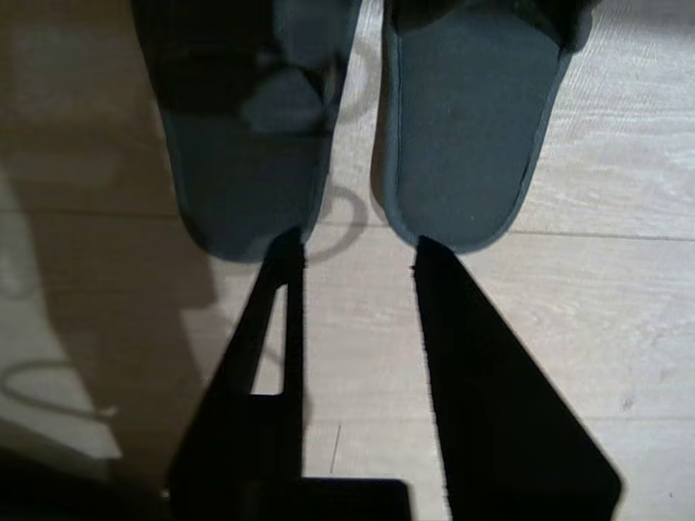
<question>Which is nearest the camera out of the spot at (69, 447) and the spot at (20, 66)? Answer in JSON.</question>
<answer>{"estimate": "spot at (20, 66)"}</answer>
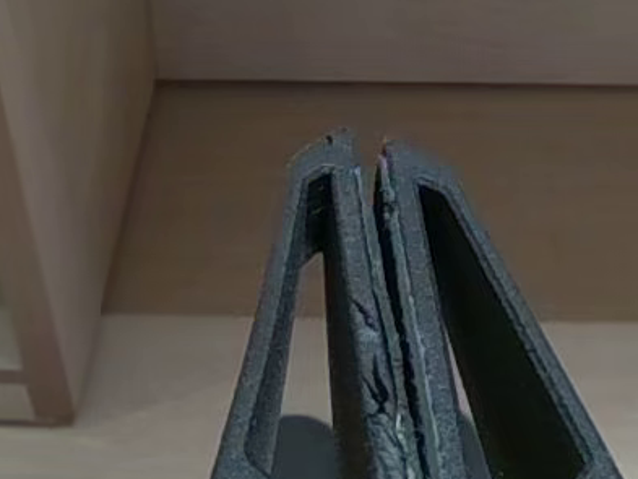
<question>Which is nearest the camera out of the spot at (70, 64) and the spot at (539, 280)? Answer in JSON.</question>
<answer>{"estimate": "spot at (70, 64)"}</answer>
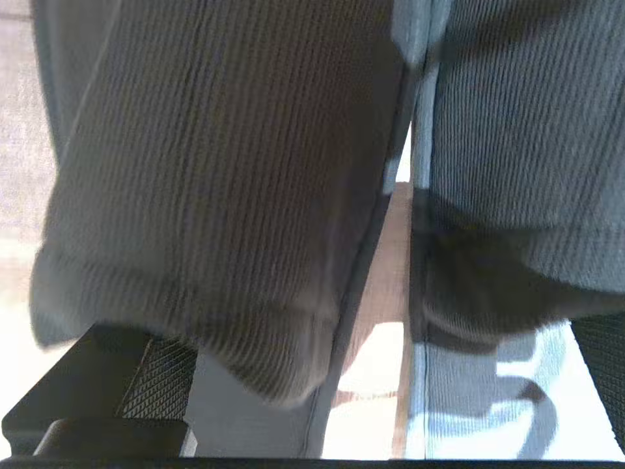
<question>Which is nearest the camera out of the spot at (338, 404) and the spot at (440, 38)? Answer in JSON.</question>
<answer>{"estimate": "spot at (440, 38)"}</answer>
